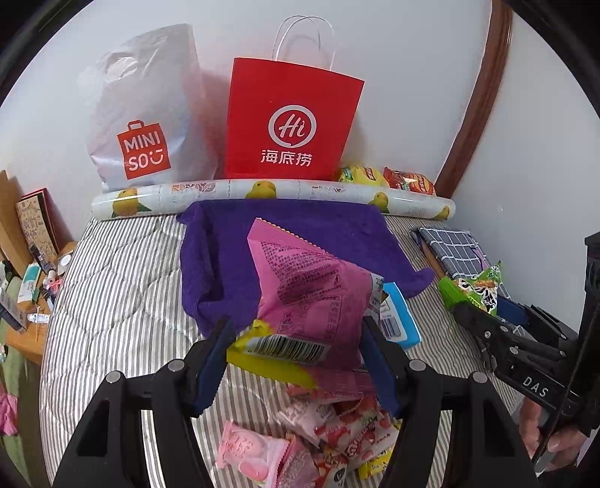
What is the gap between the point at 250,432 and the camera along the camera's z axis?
16.7 cm

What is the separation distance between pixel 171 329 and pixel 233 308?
0.089m

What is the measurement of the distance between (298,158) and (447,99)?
0.523 meters

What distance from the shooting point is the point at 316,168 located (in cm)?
42.8

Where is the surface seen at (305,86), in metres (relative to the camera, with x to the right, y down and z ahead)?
(0.015, -0.285, 0.297)

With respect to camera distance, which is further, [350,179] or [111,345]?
[350,179]

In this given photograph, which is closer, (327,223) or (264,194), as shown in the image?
(264,194)

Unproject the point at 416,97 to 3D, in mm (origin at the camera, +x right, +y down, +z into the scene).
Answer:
(319, -435, 436)

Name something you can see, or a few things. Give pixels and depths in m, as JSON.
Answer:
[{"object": "striped bed", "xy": [113, 300], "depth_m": 0.239}]

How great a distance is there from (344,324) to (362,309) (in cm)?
1.2

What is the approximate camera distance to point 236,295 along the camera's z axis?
286 millimetres

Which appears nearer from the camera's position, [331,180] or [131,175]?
[131,175]

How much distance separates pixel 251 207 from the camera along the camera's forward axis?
381 mm

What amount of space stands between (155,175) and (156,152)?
43 millimetres

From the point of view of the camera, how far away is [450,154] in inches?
23.11

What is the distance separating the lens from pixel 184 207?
35.3 centimetres

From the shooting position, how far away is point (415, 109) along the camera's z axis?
0.465 meters

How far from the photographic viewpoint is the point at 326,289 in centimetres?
11.6
